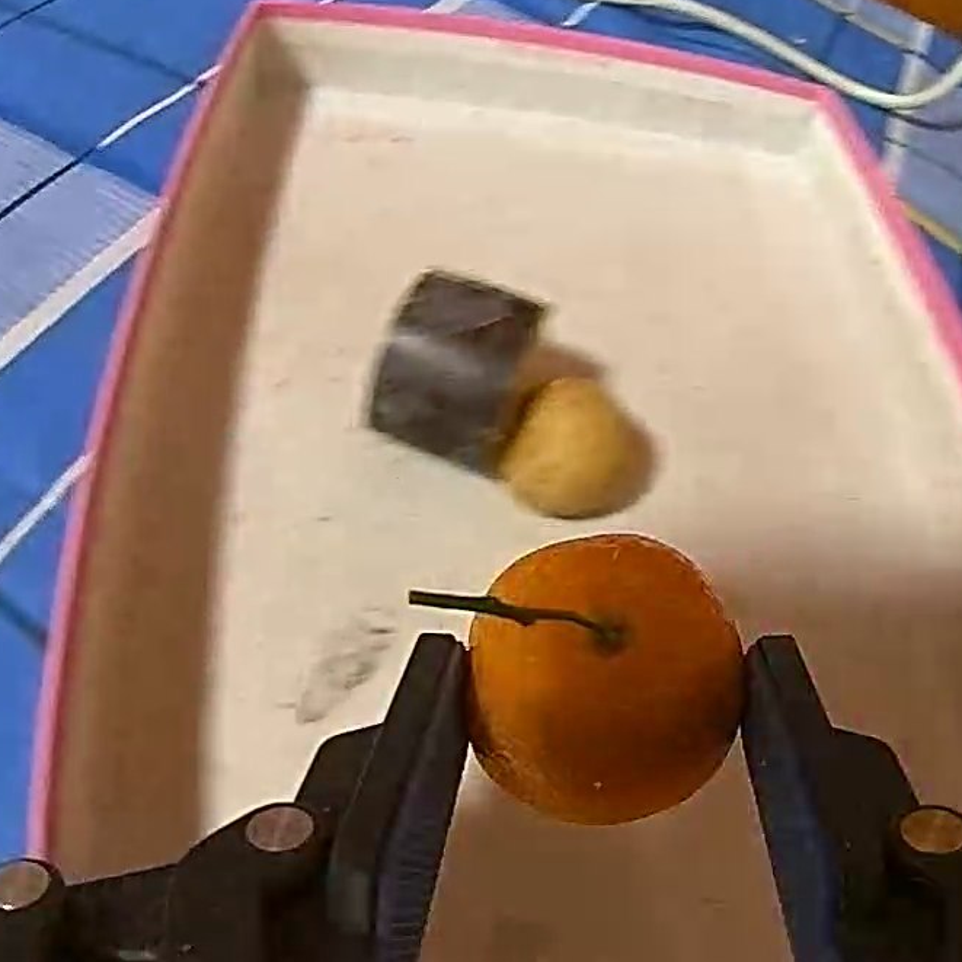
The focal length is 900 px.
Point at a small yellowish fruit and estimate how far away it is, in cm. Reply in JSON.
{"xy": [569, 446], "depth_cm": 16.7}
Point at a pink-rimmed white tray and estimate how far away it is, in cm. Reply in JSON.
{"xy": [804, 331], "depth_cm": 24.2}
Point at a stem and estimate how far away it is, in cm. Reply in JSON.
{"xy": [549, 614], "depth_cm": 10.7}
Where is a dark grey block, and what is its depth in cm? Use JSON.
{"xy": [453, 370], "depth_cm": 16.1}
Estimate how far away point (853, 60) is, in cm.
37.8
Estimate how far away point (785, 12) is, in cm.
38.7
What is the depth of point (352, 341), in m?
0.20
